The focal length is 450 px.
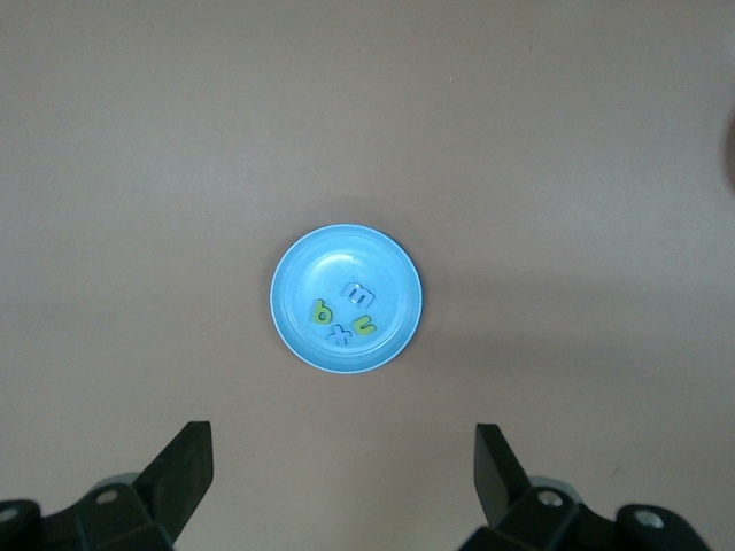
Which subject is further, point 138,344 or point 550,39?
point 138,344

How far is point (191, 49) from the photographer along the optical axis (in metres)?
0.57

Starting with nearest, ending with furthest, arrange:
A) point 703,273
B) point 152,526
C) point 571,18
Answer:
1. point 152,526
2. point 571,18
3. point 703,273

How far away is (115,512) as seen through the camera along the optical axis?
3.89 inches

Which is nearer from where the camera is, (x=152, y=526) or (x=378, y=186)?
(x=152, y=526)

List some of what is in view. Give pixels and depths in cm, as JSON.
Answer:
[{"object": "blue plate", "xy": [391, 258], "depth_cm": 59.6}]

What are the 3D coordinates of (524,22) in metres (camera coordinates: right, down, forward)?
(0.197, -0.333, 0.569)

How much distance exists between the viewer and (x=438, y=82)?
22.77 inches

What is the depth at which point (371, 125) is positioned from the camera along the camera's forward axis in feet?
1.92

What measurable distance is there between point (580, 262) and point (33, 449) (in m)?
0.82

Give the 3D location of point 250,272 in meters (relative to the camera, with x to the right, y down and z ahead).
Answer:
(-0.164, -0.011, 0.609)

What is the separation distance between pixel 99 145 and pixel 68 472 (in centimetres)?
47.2

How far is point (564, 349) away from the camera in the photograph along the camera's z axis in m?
0.62

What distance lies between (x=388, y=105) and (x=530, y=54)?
0.19 m

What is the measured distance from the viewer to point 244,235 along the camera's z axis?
23.73 inches

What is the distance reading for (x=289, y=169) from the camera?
1.942 ft

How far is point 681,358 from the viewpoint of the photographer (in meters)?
0.62

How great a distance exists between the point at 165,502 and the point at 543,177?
23.15 inches
